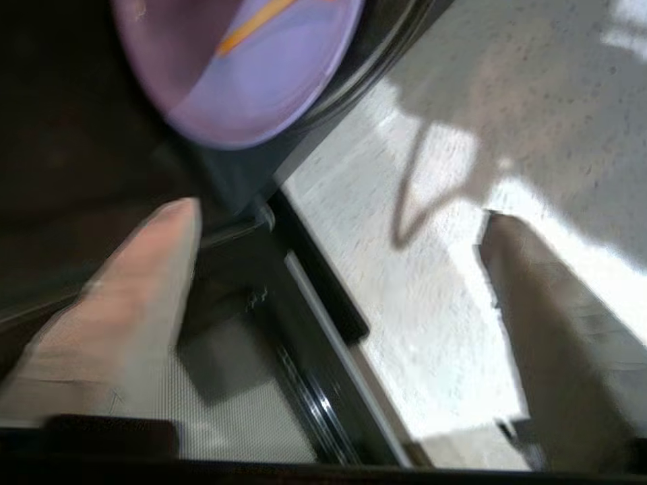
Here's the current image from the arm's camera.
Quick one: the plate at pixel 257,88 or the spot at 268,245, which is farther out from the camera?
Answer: Farther: the spot at 268,245
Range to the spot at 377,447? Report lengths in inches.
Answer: 15.2 inches or so.
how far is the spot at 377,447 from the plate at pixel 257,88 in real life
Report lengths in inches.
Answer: They're about 12.4 inches apart.
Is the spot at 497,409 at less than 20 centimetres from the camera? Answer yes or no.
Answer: no
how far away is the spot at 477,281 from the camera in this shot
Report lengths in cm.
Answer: 29.7 centimetres or so.
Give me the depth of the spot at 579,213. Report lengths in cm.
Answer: The spot at 579,213 sits about 25.0 centimetres away.
